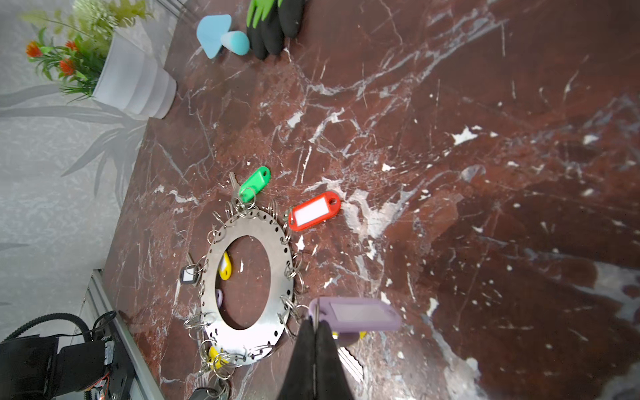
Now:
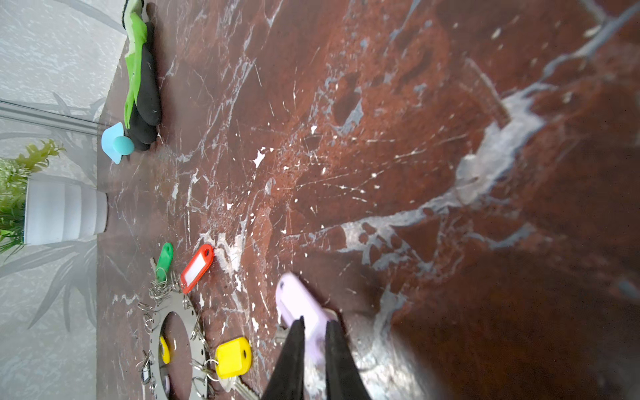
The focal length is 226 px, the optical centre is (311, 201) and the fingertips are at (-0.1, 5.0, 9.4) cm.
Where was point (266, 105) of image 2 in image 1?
[504, 81]
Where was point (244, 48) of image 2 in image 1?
[490, 0]
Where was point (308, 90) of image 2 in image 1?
[602, 90]
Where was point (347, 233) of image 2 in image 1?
[602, 275]
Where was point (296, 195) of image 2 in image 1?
[520, 200]
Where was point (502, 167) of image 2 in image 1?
out of view
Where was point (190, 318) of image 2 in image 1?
[279, 253]
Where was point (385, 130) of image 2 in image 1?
out of view
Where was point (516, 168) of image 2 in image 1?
out of view
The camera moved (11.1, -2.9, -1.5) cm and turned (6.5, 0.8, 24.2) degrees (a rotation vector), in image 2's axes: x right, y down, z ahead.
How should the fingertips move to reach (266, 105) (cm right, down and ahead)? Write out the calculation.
In image 1: (504, 81)
Lens distortion: small
Without the rotation = (504, 81) rotated by (-6.5, -0.8, -24.2) degrees = (430, 51)
Shift in x = 430 − 266 = 164 px
Pixels from centre = 430 − 311 = 119 px
Depth = (focal length × move right − pixels from centre × move ahead) ÷ shift = (226 × 11.1 − 119 × (-1.5)) ÷ 164 = (2508.6 − (-178.5)) ÷ 164 = 2687.1 ÷ 164 = 16.4 cm
Right of the camera ≈ -3.3 cm
Down from the camera ≈ -6.5 cm
Offset = (right, down, depth) − fingertips = (-3.3, -6.5, 16.4) − (-0.1, 5.0, 9.4) = (-3.2, -11.5, 7.0) cm
If I closed now, would that point be between the fingertips? no
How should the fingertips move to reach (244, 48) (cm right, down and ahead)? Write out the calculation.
In image 1: (490, 0)
Lens distortion: small
Without the rotation = (490, 0) rotated by (-6.5, -0.8, -24.2) degrees = (385, -4)
Shift in x = 385 − 244 = 141 px
Pixels from centre = 385 − 311 = 74 px
Depth = (focal length × move right − pixels from centre × move ahead) ÷ shift = (226 × 11.1 − 74 × (-1.5)) ÷ 141 = (2508.6 − (-111)) ÷ 141 = 2619.6 ÷ 141 = 18.6 cm
Right of the camera ≈ -5.5 cm
Down from the camera ≈ -11.8 cm
Offset = (right, down, depth) − fingertips = (-5.5, -11.8, 18.6) − (-0.1, 5.0, 9.4) = (-5.4, -16.8, 9.2) cm
If I closed now, would that point be between the fingertips? no
